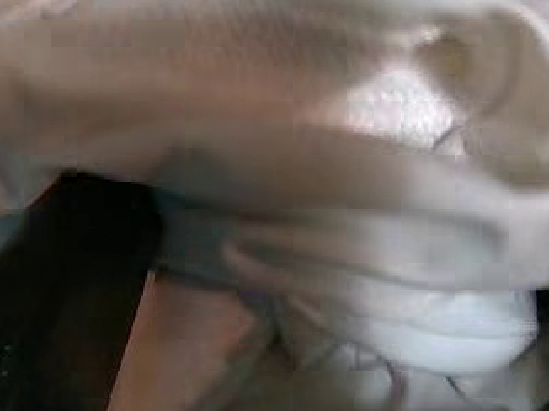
What's the distance to the spot at pixel [54, 176] from the camera position?
1: 18.1 centimetres
2: 38.4 centimetres
3: 8.5 centimetres
4: 4.0 centimetres
Answer:
3
What's the distance to the spot at pixel [149, 322] from the camera position?
1: 2.5 centimetres
2: 5.0 centimetres
3: 9.7 centimetres
4: 19.1 centimetres
Answer:
3
What's the distance to the spot at pixel [211, 246] from the camera position?
1: 8.8 centimetres
2: 36.9 centimetres
3: 18.0 centimetres
Answer:
1
